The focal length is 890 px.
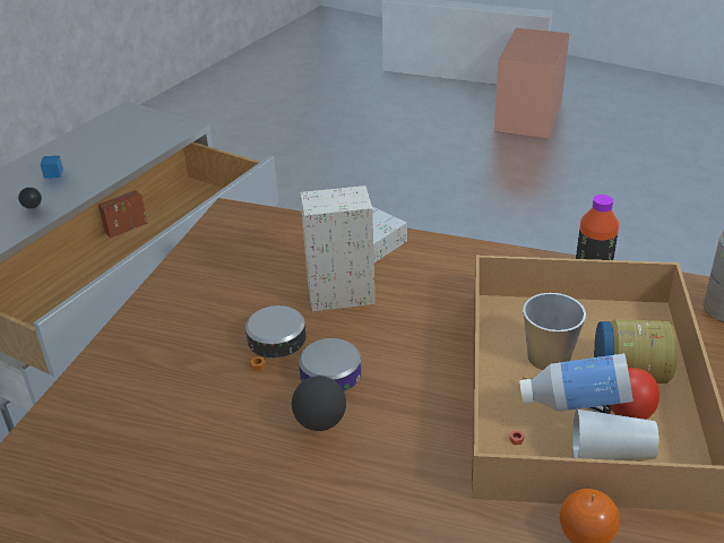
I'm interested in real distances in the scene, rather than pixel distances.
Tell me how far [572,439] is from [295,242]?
60.7 centimetres

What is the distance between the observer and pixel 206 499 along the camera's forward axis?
1.07 meters

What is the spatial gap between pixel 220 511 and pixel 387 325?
39.4cm

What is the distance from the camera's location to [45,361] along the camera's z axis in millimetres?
1574

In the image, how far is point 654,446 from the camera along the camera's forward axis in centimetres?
105.1

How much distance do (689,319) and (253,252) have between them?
0.70m

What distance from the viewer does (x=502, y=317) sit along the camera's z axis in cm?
132.6

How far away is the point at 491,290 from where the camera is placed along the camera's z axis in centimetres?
136.3

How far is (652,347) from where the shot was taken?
3.772 feet

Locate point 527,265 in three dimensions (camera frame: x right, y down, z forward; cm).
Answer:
(24.9, -0.9, 132.8)

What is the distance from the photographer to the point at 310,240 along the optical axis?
128.0 cm

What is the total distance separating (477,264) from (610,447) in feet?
1.20

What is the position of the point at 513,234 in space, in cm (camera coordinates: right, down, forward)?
(50.2, -12.2, 293.9)

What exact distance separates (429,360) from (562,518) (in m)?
0.34

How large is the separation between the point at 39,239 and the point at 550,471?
3.967 ft

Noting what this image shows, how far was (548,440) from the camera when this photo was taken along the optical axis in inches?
44.24

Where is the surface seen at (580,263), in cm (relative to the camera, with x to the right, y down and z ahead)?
(32.7, -1.3, 131.5)

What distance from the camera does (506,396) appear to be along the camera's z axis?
1.19 m
